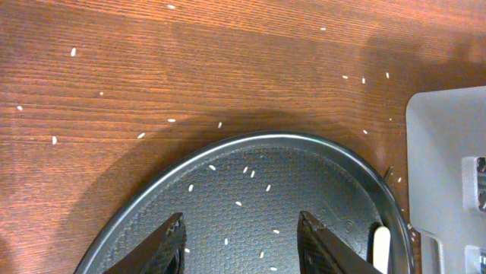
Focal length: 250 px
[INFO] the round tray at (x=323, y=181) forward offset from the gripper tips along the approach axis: 14.8 cm.
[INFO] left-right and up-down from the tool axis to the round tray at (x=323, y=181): Right by 8.6 cm; down by 8.8 cm.
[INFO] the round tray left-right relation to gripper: Right.
